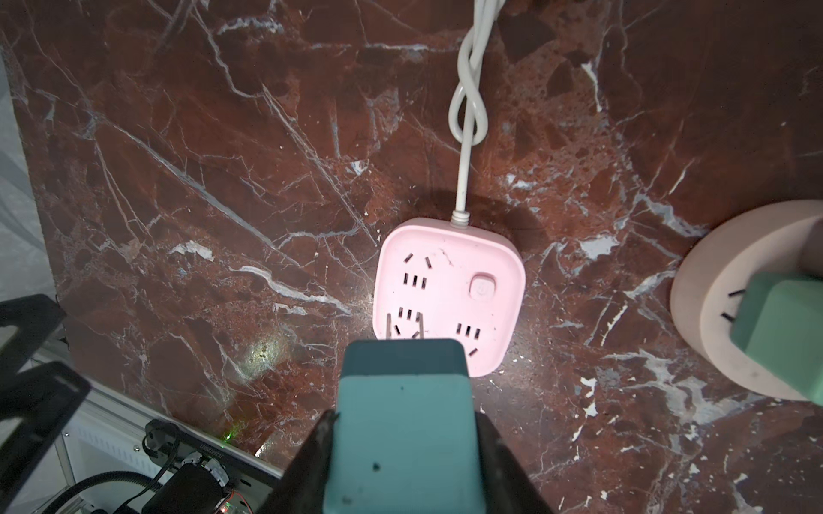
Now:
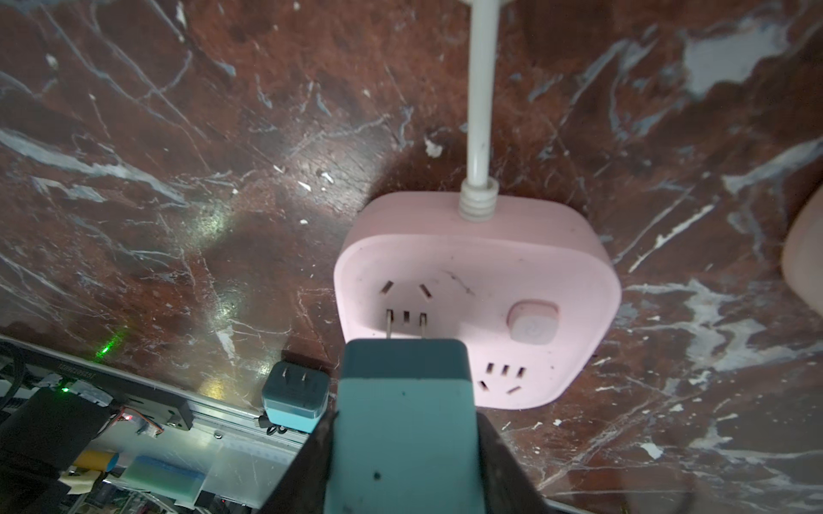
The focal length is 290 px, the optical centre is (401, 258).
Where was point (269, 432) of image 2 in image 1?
hidden
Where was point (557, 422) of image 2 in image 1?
[603, 494]
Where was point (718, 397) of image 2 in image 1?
[718, 454]
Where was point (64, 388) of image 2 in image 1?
[202, 465]
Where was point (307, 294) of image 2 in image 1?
hidden
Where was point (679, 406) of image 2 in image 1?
[694, 467]
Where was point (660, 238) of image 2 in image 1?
[609, 324]
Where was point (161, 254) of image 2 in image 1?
[322, 346]
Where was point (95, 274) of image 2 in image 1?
[273, 361]
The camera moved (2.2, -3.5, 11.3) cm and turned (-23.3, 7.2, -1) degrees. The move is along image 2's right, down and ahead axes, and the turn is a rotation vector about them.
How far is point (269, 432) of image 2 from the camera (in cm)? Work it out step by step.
Match in image 1: hidden, so can't triangulate
Depth ≈ 26.0 cm
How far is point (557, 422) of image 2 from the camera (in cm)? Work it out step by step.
Match in image 1: (603, 494)
Lens distortion: small, but non-square pixels can throw off triangulation
Depth ≈ 20.6 cm
